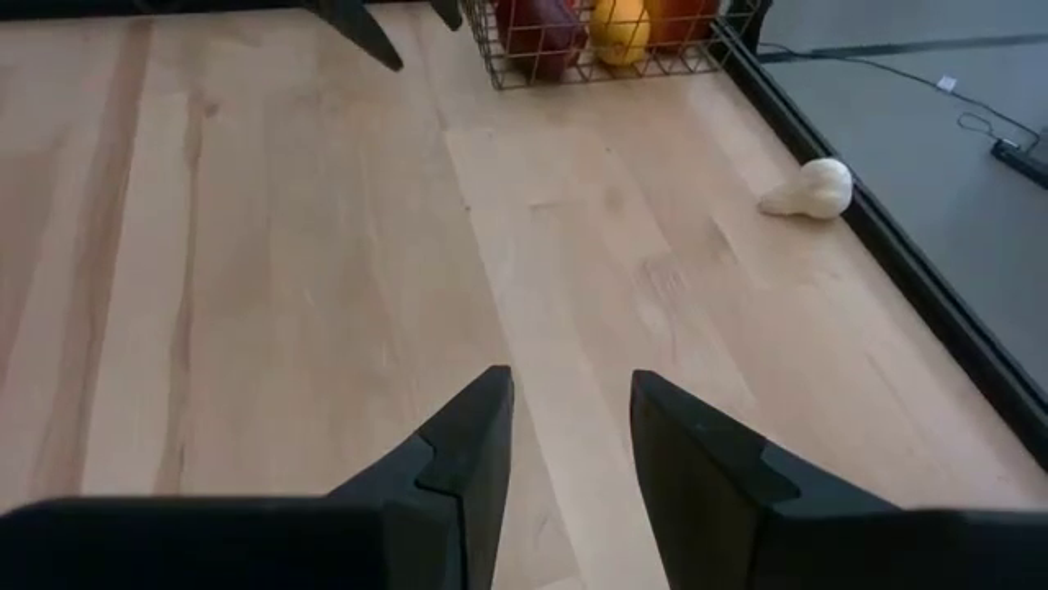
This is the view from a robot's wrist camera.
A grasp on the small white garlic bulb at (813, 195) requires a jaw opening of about four centimetres.
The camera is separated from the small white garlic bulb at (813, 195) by forty centimetres.
